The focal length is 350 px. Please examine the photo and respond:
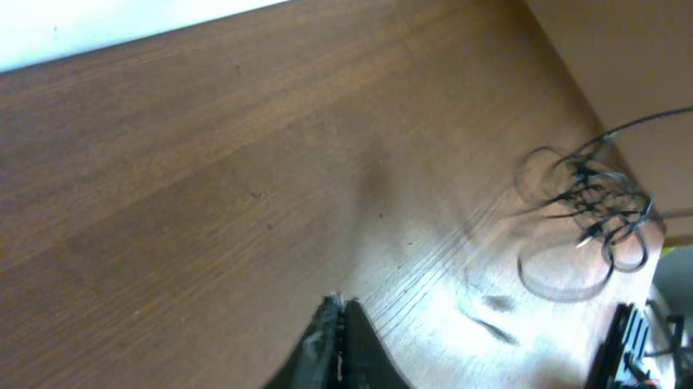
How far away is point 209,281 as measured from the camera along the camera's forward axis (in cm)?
32.9

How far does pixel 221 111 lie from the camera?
1.254 feet

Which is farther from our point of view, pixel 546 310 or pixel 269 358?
pixel 546 310

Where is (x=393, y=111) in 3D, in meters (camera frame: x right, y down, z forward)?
(0.067, -0.121, 0.509)

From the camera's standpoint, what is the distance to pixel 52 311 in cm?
26.9

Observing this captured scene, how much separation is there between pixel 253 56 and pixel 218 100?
7.8 centimetres

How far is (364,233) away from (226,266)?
165 mm

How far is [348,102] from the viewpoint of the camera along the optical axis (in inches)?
18.60

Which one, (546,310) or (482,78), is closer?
(546,310)

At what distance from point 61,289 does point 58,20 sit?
0.221 meters

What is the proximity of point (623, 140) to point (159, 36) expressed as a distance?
97.3 cm

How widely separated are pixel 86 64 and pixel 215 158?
144 mm

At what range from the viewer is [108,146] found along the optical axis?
0.320m

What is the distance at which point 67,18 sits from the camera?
295mm

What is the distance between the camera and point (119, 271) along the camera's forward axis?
298 mm

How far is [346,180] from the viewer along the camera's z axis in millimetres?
436

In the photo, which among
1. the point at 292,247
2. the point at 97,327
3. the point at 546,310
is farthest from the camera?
the point at 546,310

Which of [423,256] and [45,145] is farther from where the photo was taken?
[423,256]

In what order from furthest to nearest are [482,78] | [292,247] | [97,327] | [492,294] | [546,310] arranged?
[482,78] → [546,310] → [492,294] → [292,247] → [97,327]

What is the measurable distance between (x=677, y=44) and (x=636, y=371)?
62.0 centimetres

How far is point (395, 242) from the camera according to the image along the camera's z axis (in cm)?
44.5

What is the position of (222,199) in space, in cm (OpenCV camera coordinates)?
(-12.5, 0.5, 35.6)

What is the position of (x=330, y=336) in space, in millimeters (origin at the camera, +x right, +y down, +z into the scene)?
(-3, 29, 72)
